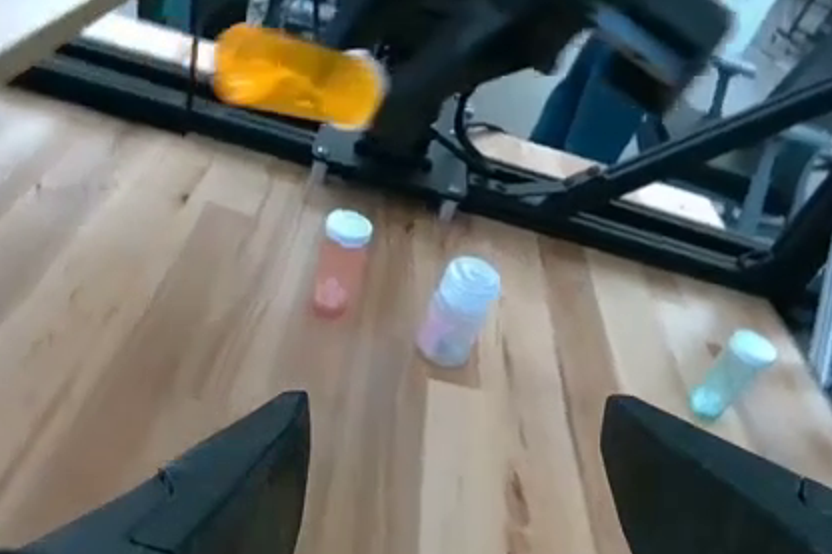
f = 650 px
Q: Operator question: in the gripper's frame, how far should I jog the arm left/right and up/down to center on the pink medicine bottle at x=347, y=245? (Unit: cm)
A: Left: 4.6 cm / down: 3.2 cm.
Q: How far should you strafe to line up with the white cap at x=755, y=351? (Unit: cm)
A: Right: 19.7 cm.
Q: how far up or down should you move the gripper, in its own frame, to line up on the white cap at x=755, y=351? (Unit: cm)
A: Down: 9.9 cm.
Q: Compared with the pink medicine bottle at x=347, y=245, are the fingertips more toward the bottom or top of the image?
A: Bottom.
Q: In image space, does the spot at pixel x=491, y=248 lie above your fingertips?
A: Yes.
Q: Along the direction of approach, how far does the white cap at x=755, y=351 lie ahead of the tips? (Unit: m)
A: 0.262 m.
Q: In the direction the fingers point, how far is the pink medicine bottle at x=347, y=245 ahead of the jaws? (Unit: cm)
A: 25.6 cm.
